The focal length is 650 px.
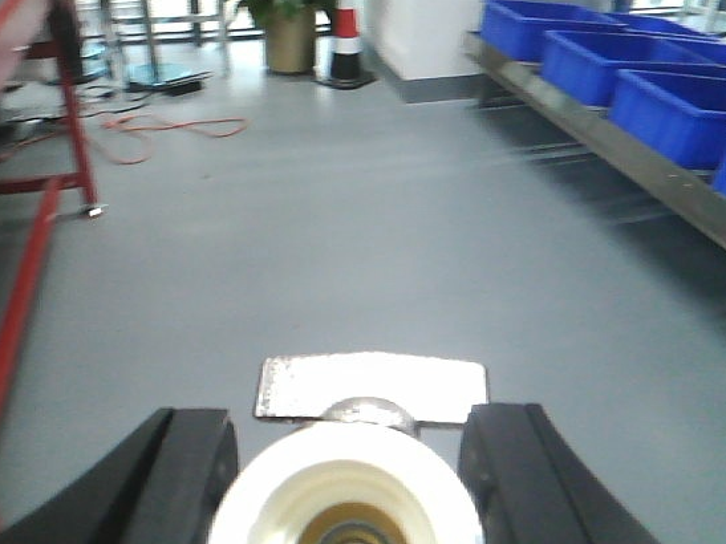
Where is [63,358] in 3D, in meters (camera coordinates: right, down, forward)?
(-0.776, 0.225, 1.679)

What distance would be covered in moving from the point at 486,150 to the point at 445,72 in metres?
0.71

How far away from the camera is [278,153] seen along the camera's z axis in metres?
2.67

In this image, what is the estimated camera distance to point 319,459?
0.353ft

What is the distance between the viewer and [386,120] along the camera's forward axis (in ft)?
9.84

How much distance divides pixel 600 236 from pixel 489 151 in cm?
70.7

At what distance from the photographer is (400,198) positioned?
93.05 inches

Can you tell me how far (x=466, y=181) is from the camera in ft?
8.18

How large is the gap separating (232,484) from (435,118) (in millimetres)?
3014

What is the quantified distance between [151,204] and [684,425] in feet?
5.79

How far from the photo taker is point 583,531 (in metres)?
0.09

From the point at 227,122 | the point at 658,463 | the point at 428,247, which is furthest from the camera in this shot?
the point at 227,122

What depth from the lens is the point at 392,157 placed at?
2.66m

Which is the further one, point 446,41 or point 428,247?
point 446,41

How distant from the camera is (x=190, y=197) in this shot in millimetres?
2350

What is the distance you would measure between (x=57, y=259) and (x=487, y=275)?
4.438 ft

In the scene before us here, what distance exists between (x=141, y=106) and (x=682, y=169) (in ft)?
7.80

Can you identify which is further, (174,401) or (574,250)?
(574,250)

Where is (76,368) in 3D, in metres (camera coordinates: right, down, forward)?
(-0.723, 0.243, 1.639)

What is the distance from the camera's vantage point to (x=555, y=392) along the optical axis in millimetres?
1584

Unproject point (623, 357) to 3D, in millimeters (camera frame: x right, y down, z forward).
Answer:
(654, 215, 1690)

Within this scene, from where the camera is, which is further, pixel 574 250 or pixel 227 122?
pixel 227 122

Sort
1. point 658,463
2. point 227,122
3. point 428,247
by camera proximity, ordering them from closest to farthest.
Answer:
point 658,463 < point 428,247 < point 227,122
